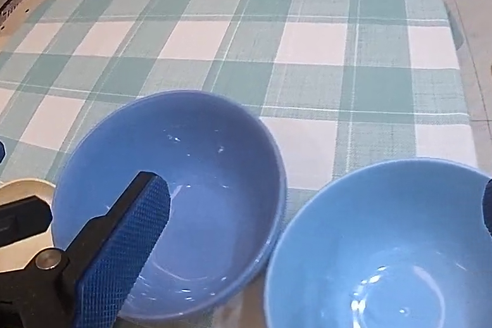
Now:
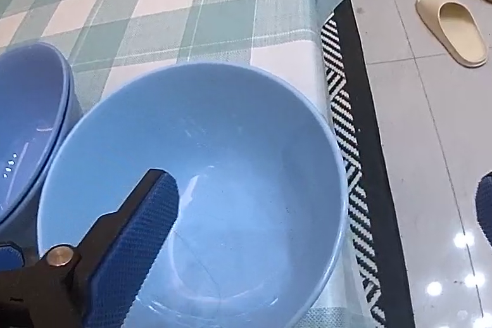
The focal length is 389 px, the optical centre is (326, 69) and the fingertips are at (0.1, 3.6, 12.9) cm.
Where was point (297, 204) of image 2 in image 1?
[485, 290]
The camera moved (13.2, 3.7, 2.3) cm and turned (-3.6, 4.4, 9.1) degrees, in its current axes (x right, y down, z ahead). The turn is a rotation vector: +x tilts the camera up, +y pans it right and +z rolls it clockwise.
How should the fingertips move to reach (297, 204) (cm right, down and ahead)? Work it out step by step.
Match in image 1: (485, 290)
Lens distortion: too large to triangulate
Depth ≈ 21.4 cm
Right of the camera ≈ -1.6 cm
Down from the camera ≈ 7.8 cm
From the fingertips = (right, down, depth) - fingertips = (-1.6, 7.8, 21.4) - (0.1, 3.6, 12.9) = (-1.7, 4.2, 8.5) cm
If I closed now, would that point be between the fingertips? no
